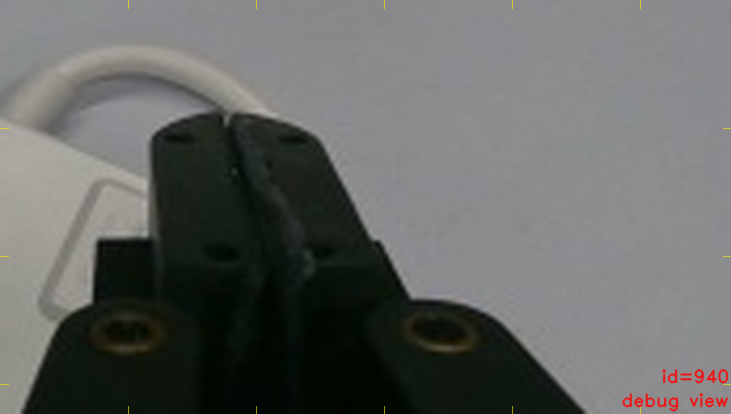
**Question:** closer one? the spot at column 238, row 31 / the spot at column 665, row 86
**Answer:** The spot at column 238, row 31

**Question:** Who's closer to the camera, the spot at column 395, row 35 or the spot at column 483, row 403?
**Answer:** The spot at column 483, row 403

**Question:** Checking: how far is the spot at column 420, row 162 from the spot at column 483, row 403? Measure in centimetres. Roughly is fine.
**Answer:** 15 cm

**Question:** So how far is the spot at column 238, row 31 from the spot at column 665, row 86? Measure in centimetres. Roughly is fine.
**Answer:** 11 cm

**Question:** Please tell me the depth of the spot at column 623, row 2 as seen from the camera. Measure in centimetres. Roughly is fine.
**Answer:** 26 cm

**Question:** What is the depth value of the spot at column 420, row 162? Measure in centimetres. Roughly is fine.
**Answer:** 22 cm

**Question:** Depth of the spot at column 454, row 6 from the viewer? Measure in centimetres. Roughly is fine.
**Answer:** 24 cm

